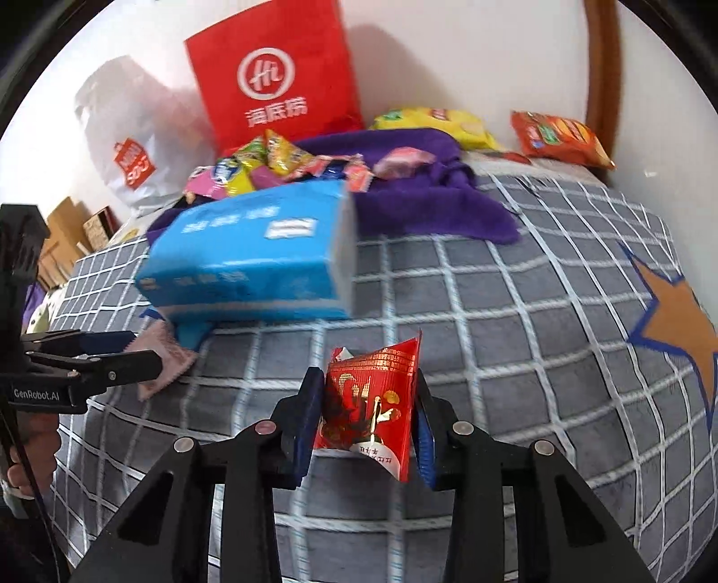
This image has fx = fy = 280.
- Which one is closer up, the red snack packet near x=372, y=403 or point x=427, y=98? Answer in a sentence.
- The red snack packet near x=372, y=403 is in front.
- Which one is closer up, point x=393, y=522 or point x=318, y=82? Answer in a sentence.
- Point x=393, y=522 is in front.
- Which one is closer up, point x=244, y=136 or point x=285, y=480? Answer in a sentence.
- Point x=285, y=480 is in front.
- Which one is closer up, point x=558, y=184 or point x=520, y=269? Answer in a sentence.
- Point x=520, y=269 is in front.
- The red snack packet near x=372, y=403 and point x=427, y=98: distance? Answer in a sentence.
- That's roughly 0.493 metres.
